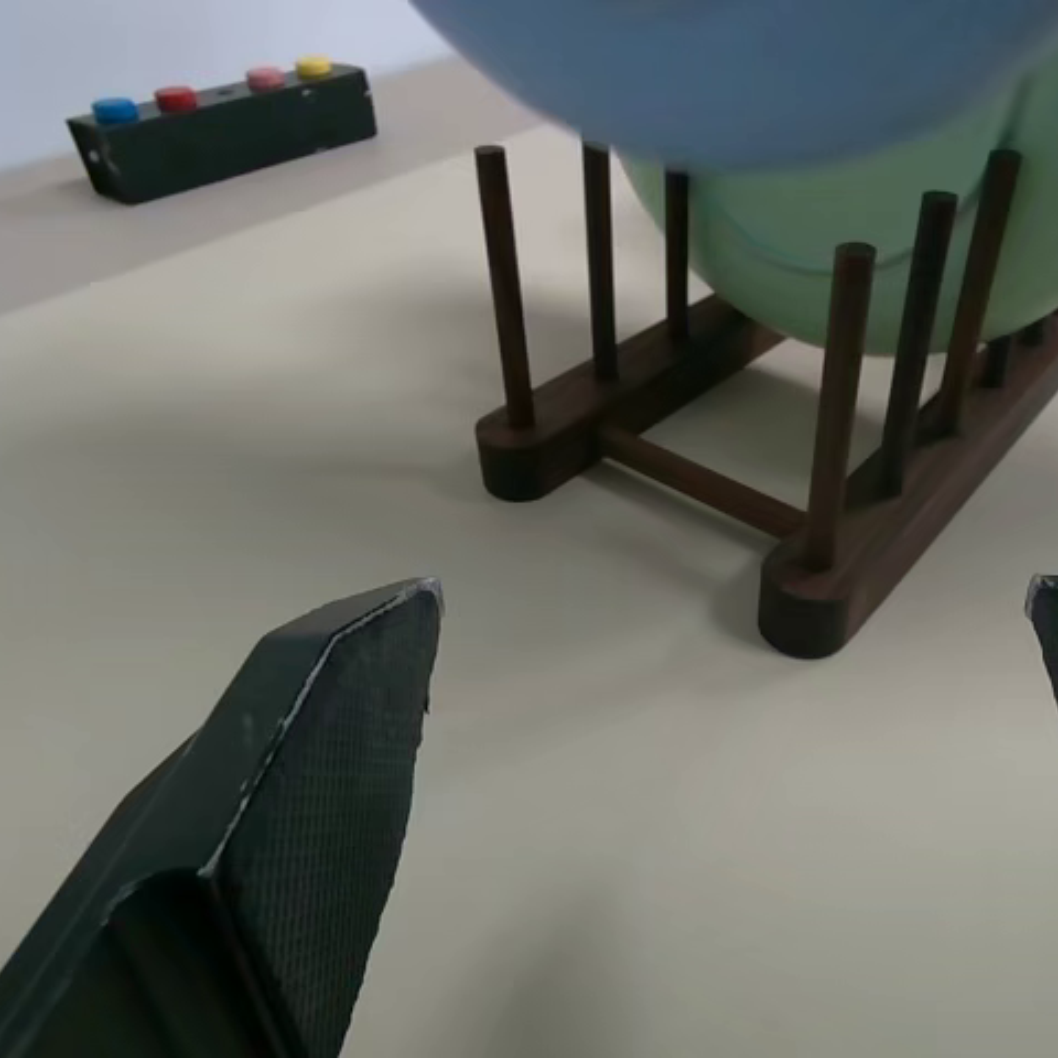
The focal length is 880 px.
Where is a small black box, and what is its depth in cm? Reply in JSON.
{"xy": [166, 155], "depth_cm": 49.6}
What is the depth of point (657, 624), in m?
0.223
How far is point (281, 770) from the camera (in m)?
0.064
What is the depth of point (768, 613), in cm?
21.5
